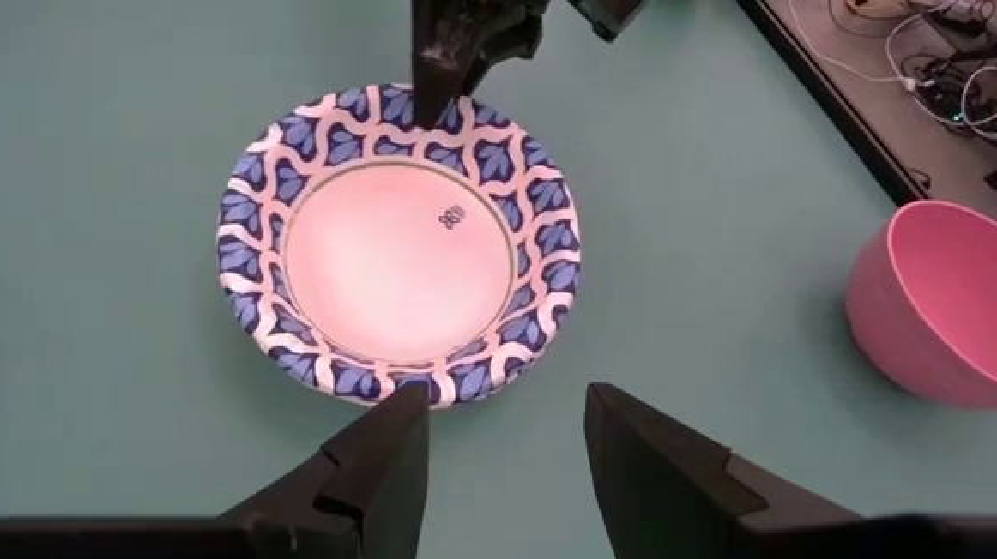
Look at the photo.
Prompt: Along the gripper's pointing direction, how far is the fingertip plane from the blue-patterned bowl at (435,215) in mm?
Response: 236mm

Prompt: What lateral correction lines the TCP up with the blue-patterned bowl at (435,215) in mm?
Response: Left by 25mm

